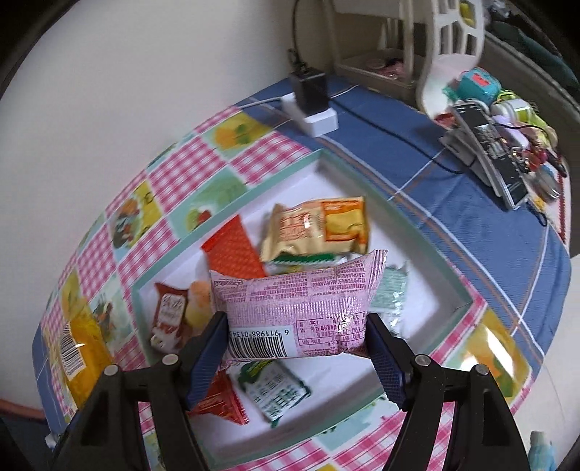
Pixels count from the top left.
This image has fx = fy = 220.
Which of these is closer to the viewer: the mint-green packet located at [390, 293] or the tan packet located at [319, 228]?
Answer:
mint-green packet
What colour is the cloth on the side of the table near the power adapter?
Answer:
Blue
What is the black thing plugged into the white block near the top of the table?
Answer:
A power adapter
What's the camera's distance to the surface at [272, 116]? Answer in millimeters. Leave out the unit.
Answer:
335
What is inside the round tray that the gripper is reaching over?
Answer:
The tray is rectangular with rounded corners, not round, and it holds several packets.
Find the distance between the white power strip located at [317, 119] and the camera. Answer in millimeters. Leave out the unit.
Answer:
270
